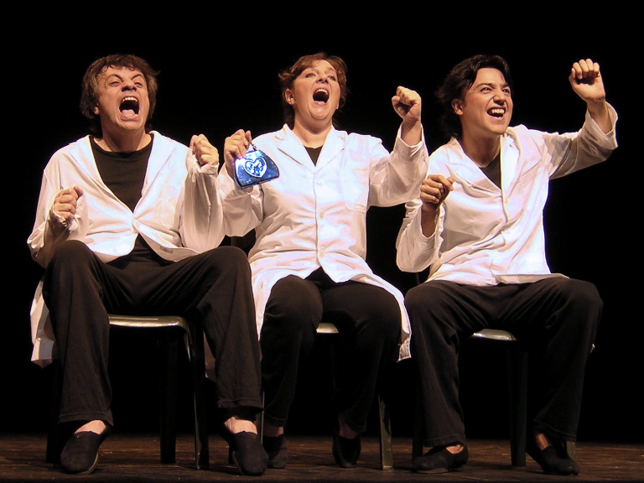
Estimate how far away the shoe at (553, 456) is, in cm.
329.0
